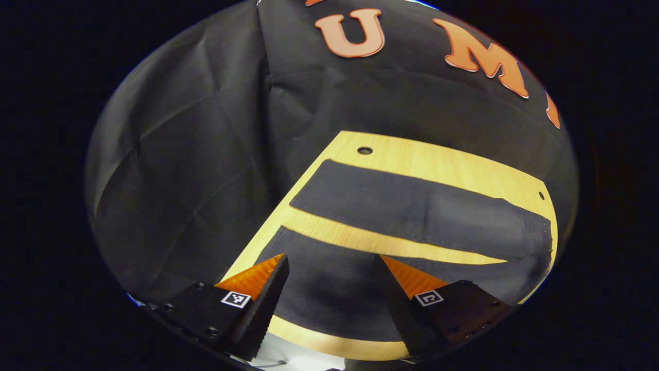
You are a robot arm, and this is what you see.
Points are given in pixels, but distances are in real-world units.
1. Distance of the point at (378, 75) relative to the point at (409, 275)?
Around 26.6 inches
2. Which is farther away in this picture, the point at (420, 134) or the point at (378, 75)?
The point at (420, 134)
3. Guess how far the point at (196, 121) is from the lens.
Around 17.3 inches
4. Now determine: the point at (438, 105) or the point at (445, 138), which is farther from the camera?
The point at (445, 138)
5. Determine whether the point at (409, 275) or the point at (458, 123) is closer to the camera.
The point at (409, 275)
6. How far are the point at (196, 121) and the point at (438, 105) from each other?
Around 36.3 inches
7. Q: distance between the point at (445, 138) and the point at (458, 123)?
Around 3.7 inches
